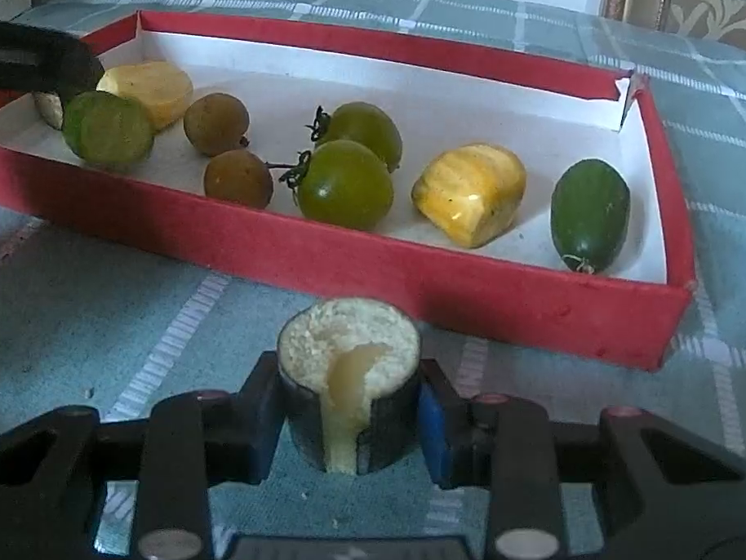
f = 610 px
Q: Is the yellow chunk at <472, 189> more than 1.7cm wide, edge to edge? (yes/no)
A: Yes
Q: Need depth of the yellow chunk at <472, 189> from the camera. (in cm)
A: Approximately 22.4cm
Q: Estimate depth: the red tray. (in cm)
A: Approximately 17.0cm
